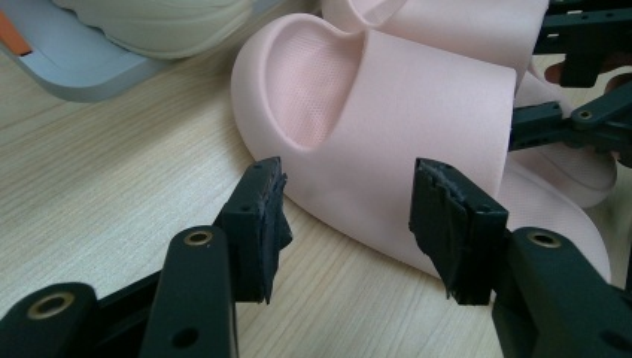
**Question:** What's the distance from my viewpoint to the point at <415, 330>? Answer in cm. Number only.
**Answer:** 17.3

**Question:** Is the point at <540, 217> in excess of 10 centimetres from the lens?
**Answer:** Yes.

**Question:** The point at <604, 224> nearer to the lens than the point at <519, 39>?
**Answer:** No.

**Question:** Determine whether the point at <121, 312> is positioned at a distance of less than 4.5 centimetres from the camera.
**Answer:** No.

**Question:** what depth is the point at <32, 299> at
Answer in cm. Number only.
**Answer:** 5.7

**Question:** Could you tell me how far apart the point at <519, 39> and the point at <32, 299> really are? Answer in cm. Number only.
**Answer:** 22.7

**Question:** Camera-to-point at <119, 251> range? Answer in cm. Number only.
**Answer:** 14.2

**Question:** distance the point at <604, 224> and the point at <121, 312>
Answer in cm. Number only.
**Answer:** 33.5

